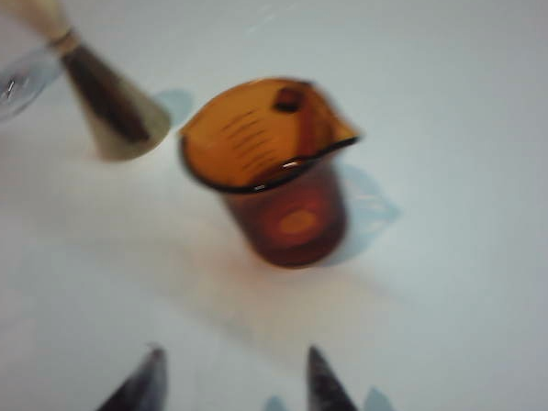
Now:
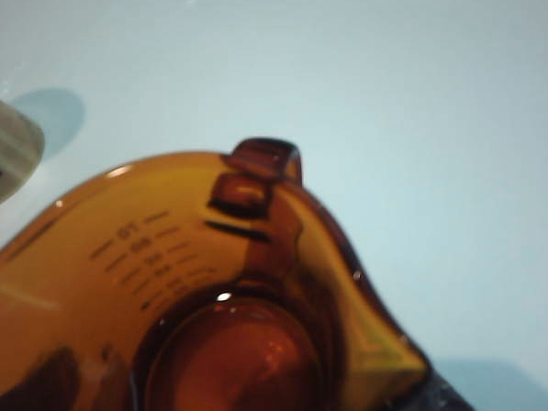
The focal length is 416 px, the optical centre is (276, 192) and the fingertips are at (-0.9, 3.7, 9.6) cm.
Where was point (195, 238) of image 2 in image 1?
[267, 127]
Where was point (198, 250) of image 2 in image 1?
[269, 136]
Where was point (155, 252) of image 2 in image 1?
[250, 133]
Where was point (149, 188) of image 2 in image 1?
[248, 99]
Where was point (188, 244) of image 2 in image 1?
[264, 131]
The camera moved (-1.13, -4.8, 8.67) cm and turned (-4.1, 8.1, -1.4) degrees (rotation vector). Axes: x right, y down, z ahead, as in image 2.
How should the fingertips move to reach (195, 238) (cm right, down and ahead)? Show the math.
In image 1: (267, 127)
Lens distortion: small
With the camera's turn undone = (267, 127) rotated by (4.1, -8.1, 1.4) degrees = (209, 94)
Parallax in y = 94 - 238 = -144 px
Pixels from centre = 94 - 192 = -98 px
Depth = (focal length * move down - pixels from centre * move ahead) / parallax = (416 * (-4.8) - (-98) * 8.67) / (-144) = (-1996.8 - (-849.66)) / (-144) = -1147.14 / (-144) = 8.0 cm
Right of the camera = (x - centre x) * depth / focal length = (195 - 276) * 8.0 / 416 = -1.6 cm
Down from the camera = (y - centre y) * depth / focal length = (238 - 192) * 8.0 / 416 = 0.9 cm
From the fingertips = (right, down, depth) - fingertips = (-1.6, 0.9, 8.0) - (-0.9, 3.7, 9.6) = (-0.7, -2.8, -1.6) cm
Would closing now pinch that exact spot? no
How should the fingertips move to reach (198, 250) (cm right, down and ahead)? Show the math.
In image 1: (269, 136)
Lens distortion: small
With the camera's turn undone = (269, 136) rotated by (4.1, -8.1, 1.4) degrees = (211, 104)
Parallax in y = 104 - 250 = -146 px
Pixels from centre = 104 - 192 = -88 px
Depth = (focal length * move down - pixels from centre * move ahead) / parallax = (416 * (-4.8) - (-88) * 8.67) / (-146) = (-1996.8 - (-762.96)) / (-146) = -1233.84 / (-146) = 8.5 cm
Right of the camera = (x - centre x) * depth / focal length = (198 - 276) * 8.5 / 416 = -1.6 cm
Down from the camera = (y - centre y) * depth / focal length = (250 - 192) * 8.5 / 416 = 1.2 cm
From the fingertips = (right, down, depth) - fingertips = (-1.6, 1.2, 8.5) - (-0.9, 3.7, 9.6) = (-0.7, -2.5, -1.1) cm
Would closing now pinch that exact spot? no
